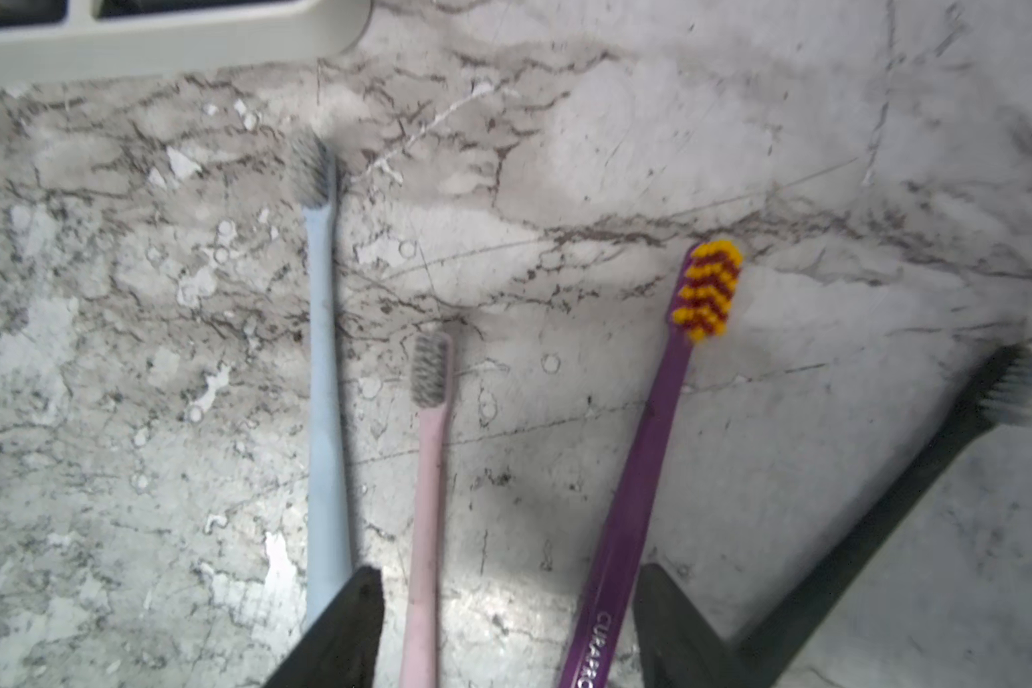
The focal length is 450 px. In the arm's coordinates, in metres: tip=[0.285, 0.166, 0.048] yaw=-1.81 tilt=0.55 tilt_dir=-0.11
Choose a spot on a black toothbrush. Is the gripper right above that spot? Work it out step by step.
Black toothbrush: at (891, 507)
Going straight down, the gripper lands at: (521, 540)
Offset right in the picture: about 0.098 m
Offset up in the picture: about 0.012 m
Picture right, in the arm's axes = (cos(yaw), sin(yaw)) = (cos(-1.81), sin(-1.81)) = (-0.237, -0.972)
Picture up, in the arm's axes = (-sin(yaw), cos(yaw)) = (0.972, -0.237)
Move = offset right * picture right + offset up * picture up = 0.098 * (-0.237, -0.972) + 0.012 * (0.972, -0.237) = (-0.012, -0.098) m
Target = tip + move = (0.285, 0.166) + (-0.012, -0.098) = (0.273, 0.068) m
Distance to move = sqrt((-0.012)^2 + (-0.098)^2) = 0.099 m
Lined up (within 0.02 m)? 0.099 >= 0.02, so no
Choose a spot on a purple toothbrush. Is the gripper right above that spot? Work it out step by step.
Purple toothbrush: at (634, 507)
Going straight down, the gripper lands at: (521, 540)
Offset right in the picture: about 0.030 m
Offset up in the picture: about 0.010 m
Picture right, in the arm's axes = (cos(yaw), sin(yaw)) = (cos(-1.81), sin(-1.81)) = (-0.237, -0.972)
Picture up, in the arm's axes = (-sin(yaw), cos(yaw)) = (0.972, -0.237)
Move = offset right * picture right + offset up * picture up = 0.030 * (-0.237, -0.972) + 0.010 * (0.972, -0.237) = (0.003, -0.032) m
Target = tip + move = (0.285, 0.166) + (0.003, -0.032) = (0.288, 0.134) m
Distance to move = sqrt(0.003^2 + (-0.032)^2) = 0.032 m
Lined up (within 0.02 m)? 0.032 >= 0.02, so no
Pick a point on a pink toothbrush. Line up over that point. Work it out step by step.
Pink toothbrush: at (431, 507)
Going straight down, the gripper lands at: (521, 540)
Offset right in the picture: about -0.027 m
Offset up in the picture: about 0.008 m
Picture right, in the arm's axes = (cos(yaw), sin(yaw)) = (cos(-1.81), sin(-1.81)) = (-0.237, -0.972)
Picture up, in the arm's axes = (-sin(yaw), cos(yaw)) = (0.972, -0.237)
Move = offset right * picture right + offset up * picture up = -0.027 * (-0.237, -0.972) + 0.008 * (0.972, -0.237) = (0.014, 0.024) m
Target = tip + move = (0.285, 0.166) + (0.014, 0.024) = (0.299, 0.190) m
Distance to move = sqrt(0.014^2 + 0.024^2) = 0.028 m
Lined up to begin with (within 0.02 m)? 0.028 >= 0.02, so no
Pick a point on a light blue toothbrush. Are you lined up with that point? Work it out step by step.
Light blue toothbrush: at (323, 367)
Going straight down, the gripper lands at: (521, 540)
Offset right in the picture: about -0.061 m
Offset up in the picture: about 0.046 m
Picture right, in the arm's axes = (cos(yaw), sin(yaw)) = (cos(-1.81), sin(-1.81)) = (-0.237, -0.972)
Picture up, in the arm's axes = (-sin(yaw), cos(yaw)) = (0.972, -0.237)
Move = offset right * picture right + offset up * picture up = -0.061 * (-0.237, -0.972) + 0.046 * (0.972, -0.237) = (0.059, 0.048) m
Target = tip + move = (0.285, 0.166) + (0.059, 0.048) = (0.344, 0.214) m
Distance to move = sqrt(0.059^2 + 0.048^2) = 0.076 m
Lined up (within 0.02 m)? 0.076 >= 0.02, so no
